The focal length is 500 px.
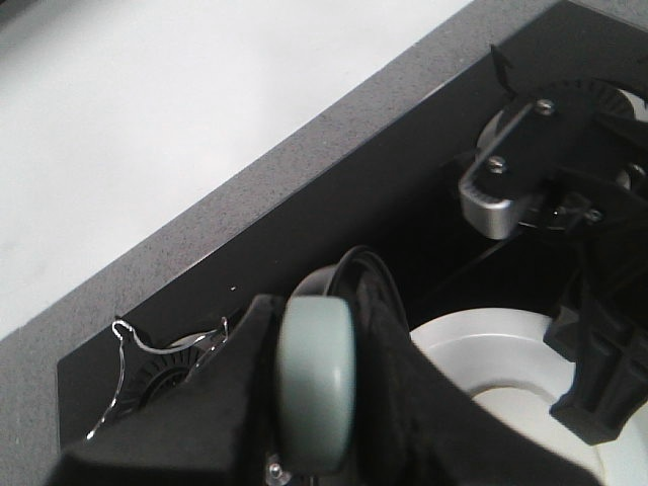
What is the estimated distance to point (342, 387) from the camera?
0.10 meters

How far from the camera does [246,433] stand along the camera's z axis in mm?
67

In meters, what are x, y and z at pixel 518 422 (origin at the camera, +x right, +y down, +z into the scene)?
(0.111, 0.116, 0.287)

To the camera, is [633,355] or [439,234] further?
[439,234]

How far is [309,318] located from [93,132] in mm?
513

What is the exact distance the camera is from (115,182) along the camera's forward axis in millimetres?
589

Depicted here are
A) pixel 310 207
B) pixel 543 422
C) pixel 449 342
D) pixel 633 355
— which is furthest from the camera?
pixel 310 207

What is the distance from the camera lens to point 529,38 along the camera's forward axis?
0.56m

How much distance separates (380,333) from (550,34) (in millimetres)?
553

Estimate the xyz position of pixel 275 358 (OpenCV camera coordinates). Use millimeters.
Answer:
(-10, 28, 100)

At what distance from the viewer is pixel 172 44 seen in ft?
1.70

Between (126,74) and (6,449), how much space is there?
1.407 feet

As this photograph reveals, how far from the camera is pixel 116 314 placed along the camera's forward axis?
1.951 ft

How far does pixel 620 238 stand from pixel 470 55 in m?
0.45

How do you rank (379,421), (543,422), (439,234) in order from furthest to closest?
1. (439,234)
2. (543,422)
3. (379,421)

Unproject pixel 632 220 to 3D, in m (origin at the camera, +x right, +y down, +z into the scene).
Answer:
(0.118, 0.000, 0.192)

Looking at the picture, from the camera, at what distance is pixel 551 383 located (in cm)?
29.2

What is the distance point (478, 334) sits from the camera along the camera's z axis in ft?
1.02

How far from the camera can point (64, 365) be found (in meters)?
0.58

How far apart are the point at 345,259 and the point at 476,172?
7.0 cm

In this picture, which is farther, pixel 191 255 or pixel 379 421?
pixel 191 255

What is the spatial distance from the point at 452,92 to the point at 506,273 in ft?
0.81

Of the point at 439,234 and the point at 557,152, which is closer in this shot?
the point at 557,152
